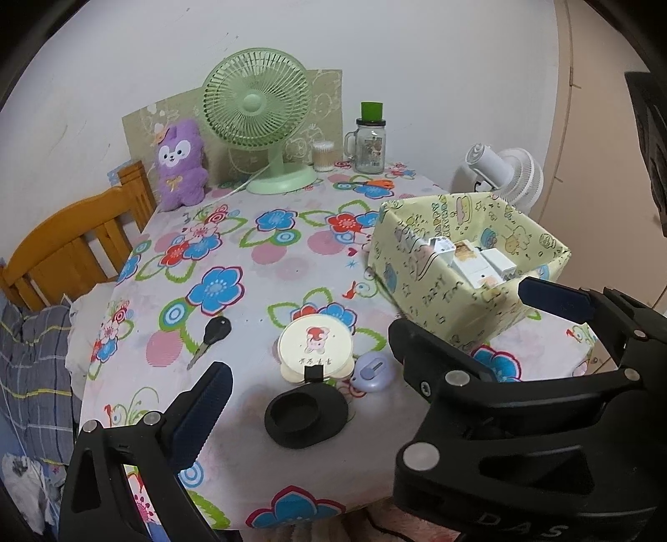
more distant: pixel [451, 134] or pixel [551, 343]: pixel [451, 134]
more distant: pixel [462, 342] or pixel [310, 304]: pixel [310, 304]
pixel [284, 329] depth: 25.6 cm
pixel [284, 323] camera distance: 27.3 cm
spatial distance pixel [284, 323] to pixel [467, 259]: 23.9 cm
